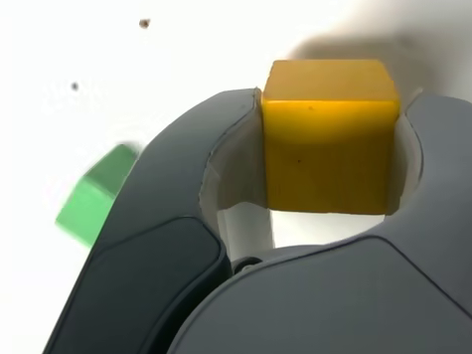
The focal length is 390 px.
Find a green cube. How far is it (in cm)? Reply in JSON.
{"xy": [95, 197], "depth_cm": 19.2}
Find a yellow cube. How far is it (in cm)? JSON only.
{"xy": [330, 133], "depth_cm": 10.9}
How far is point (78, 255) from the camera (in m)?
0.266
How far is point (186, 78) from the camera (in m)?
0.200
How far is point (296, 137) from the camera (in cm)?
11.1
